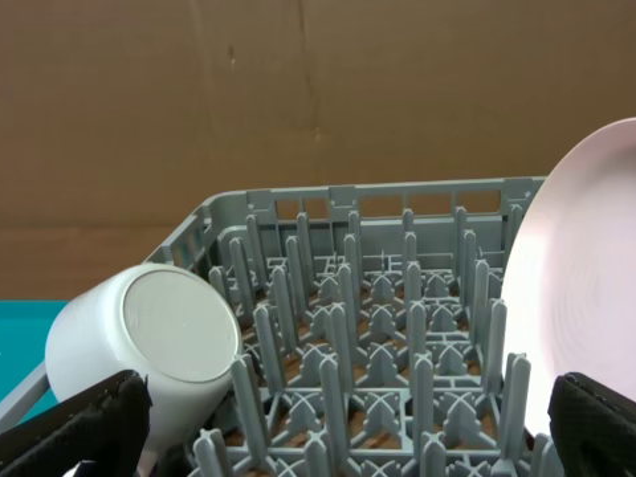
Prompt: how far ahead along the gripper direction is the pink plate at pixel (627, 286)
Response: Roughly 13.6 cm.

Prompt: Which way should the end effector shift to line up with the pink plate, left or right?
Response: Right.

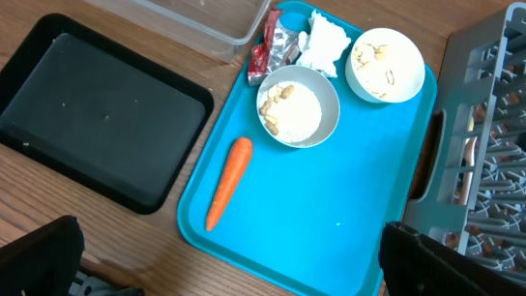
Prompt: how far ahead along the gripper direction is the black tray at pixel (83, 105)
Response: Roughly 34.0 cm.

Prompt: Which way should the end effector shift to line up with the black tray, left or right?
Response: Left.

